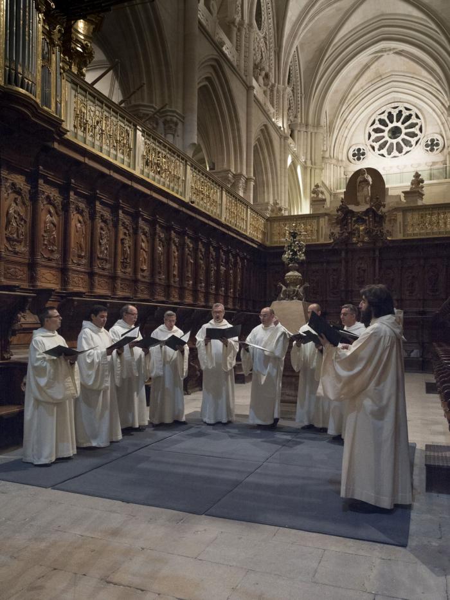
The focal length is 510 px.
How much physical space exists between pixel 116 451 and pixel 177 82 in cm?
1151

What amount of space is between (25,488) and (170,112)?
11.5m

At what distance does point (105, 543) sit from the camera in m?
3.45

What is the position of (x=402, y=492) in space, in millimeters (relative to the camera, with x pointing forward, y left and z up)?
(4117, -1419, -1543)

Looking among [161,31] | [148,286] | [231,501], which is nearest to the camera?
[231,501]

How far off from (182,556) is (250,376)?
1040 centimetres

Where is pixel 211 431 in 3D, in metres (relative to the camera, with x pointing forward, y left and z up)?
(7.09, 0.18, -1.82)

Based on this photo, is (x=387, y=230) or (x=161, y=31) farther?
(x=387, y=230)

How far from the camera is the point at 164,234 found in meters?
11.1

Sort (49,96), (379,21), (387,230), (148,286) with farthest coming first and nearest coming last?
(379,21) → (387,230) → (148,286) → (49,96)

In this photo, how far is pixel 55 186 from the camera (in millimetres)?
7836

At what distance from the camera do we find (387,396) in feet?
13.6

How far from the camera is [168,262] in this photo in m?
11.3

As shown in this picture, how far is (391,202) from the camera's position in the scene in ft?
71.0

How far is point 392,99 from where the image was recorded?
114 ft

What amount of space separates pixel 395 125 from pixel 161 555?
121 ft

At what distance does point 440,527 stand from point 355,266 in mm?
13731

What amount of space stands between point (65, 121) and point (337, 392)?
19.9ft

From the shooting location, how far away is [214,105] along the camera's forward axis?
61.6ft

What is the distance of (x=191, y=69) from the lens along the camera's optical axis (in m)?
14.5

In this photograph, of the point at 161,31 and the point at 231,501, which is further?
the point at 161,31

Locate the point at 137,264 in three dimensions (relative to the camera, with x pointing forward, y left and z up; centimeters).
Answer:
(998, 169, 69)

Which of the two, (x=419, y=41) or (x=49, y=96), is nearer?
(x=49, y=96)
